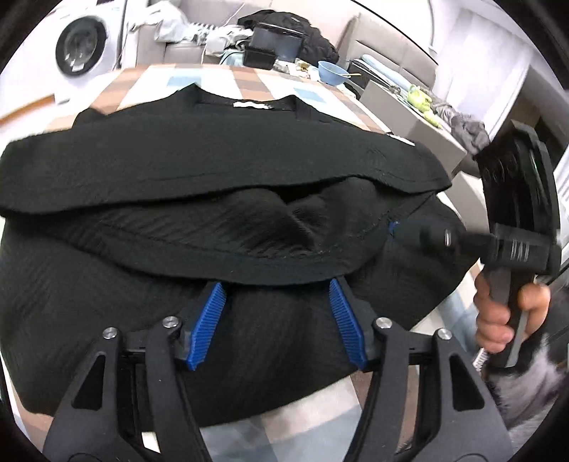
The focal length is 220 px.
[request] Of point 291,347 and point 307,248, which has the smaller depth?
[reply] point 291,347
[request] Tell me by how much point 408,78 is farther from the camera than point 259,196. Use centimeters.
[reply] 239.8 centimetres
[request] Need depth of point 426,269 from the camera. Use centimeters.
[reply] 17.8 centimetres
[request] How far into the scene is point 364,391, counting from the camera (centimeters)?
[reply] 12.5 centimetres
